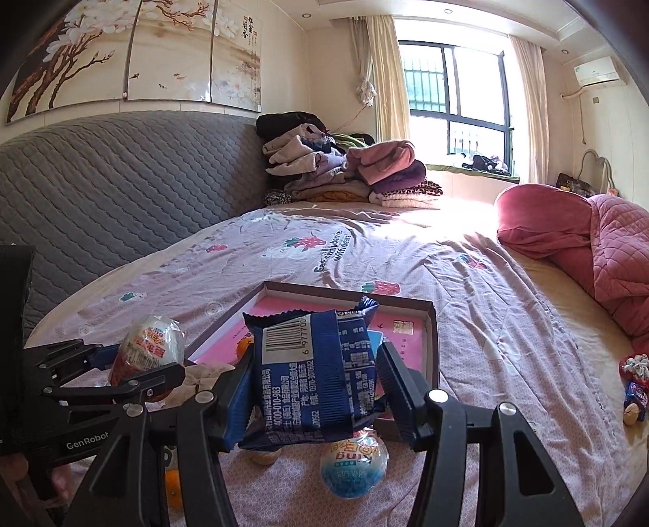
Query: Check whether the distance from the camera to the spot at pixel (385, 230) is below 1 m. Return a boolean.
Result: true
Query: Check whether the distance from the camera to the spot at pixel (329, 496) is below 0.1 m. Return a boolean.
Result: false
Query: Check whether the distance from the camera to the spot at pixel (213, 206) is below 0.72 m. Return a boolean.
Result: false
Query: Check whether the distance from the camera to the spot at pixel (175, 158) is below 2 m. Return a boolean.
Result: true
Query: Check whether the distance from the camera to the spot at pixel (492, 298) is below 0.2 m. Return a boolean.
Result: false
